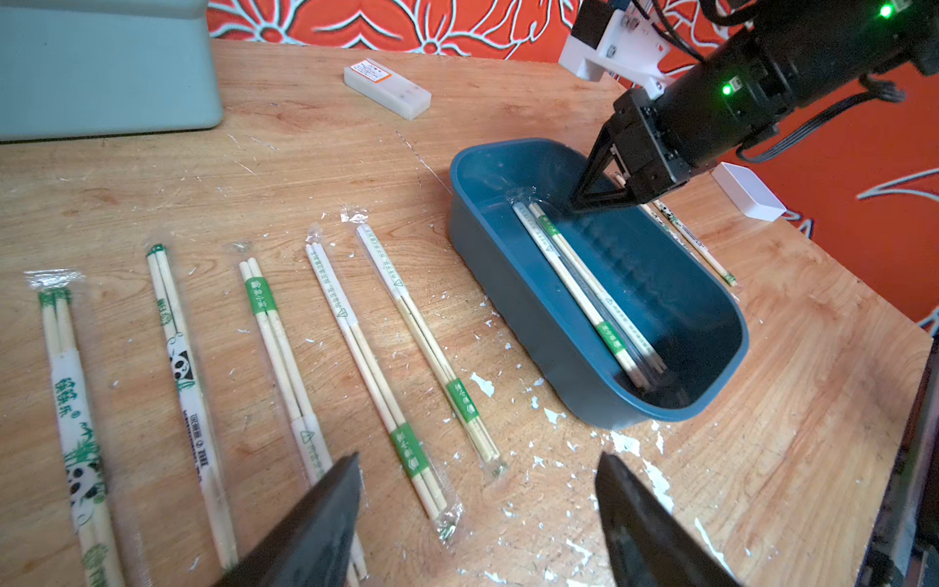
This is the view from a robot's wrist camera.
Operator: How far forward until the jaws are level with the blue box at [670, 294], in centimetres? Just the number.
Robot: 20.1
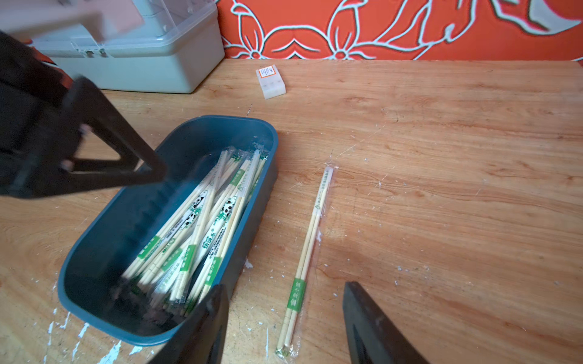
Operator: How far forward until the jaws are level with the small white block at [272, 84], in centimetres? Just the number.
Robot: 40.4
